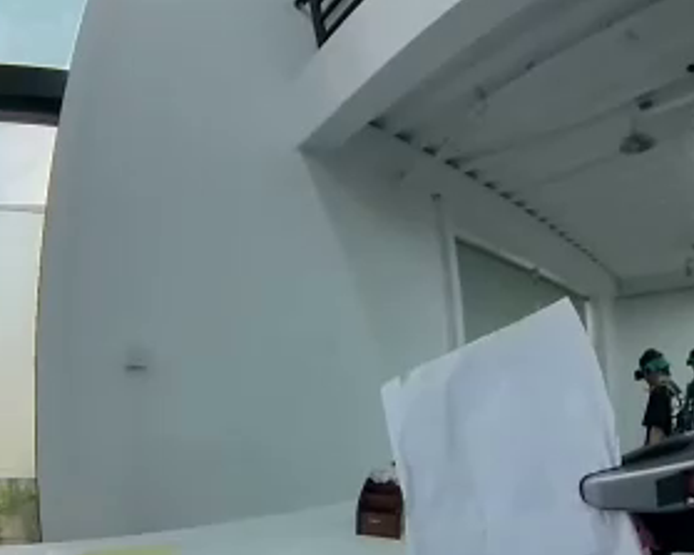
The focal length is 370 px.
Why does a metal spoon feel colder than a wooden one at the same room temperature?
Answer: Metal conducts heat away from your hand faster than wood does.
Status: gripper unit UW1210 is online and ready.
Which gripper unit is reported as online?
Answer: The gripper unit reported as online is UW1210.
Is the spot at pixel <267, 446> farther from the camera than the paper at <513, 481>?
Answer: Yes
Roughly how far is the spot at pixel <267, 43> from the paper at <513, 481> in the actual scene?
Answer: 2.53 meters
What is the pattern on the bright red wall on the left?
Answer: The wall on the left isn't red; it is a plain pale grey or white.
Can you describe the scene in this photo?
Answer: A white sheet is held up in front of a white surface inside a bright space with tall pale walls. A small dark brown box-like object sits beside the sheet, and part of a grey and black device comes in from the right. In the background on the right, someone in dark clothing is visible under a white ceiling.
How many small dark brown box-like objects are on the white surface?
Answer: Just one
